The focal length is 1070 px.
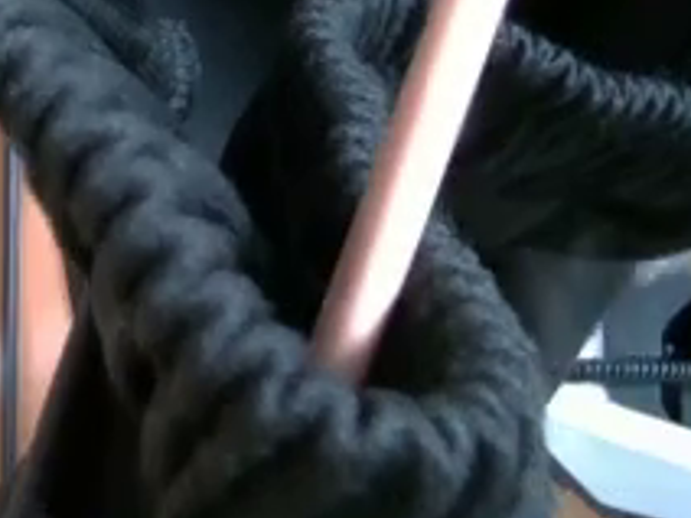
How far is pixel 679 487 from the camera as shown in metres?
0.97

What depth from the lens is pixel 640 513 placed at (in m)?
0.98

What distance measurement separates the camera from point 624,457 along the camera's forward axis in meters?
0.96

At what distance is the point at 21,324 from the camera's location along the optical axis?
120.5 cm
